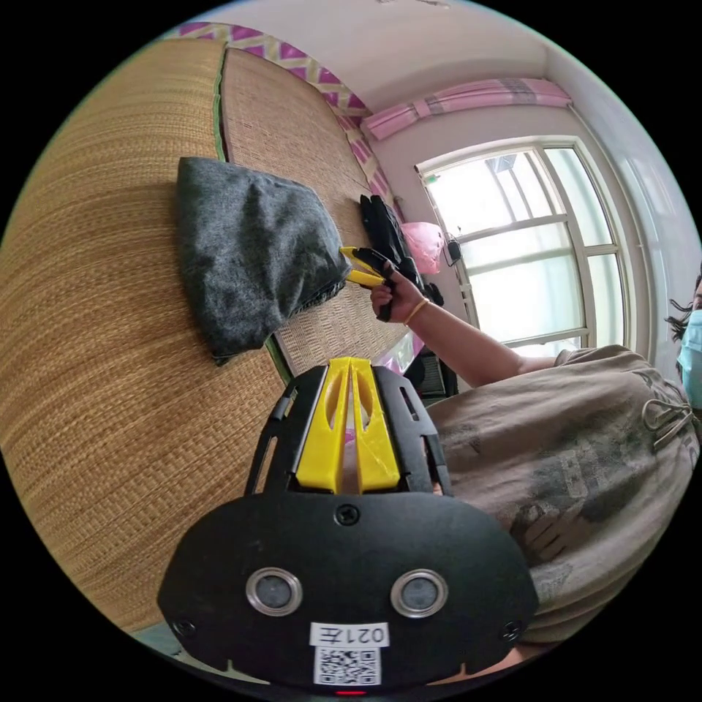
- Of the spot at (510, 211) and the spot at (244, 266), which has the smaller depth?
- the spot at (244, 266)
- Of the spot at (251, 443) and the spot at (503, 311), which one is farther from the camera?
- the spot at (503, 311)
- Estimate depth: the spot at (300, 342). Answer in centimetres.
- 35.1cm
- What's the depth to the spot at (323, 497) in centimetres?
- 5.0cm
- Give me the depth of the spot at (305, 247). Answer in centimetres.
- 30.9cm
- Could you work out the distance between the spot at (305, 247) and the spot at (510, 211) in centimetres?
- 168.5cm
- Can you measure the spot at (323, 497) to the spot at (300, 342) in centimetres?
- 31.8cm
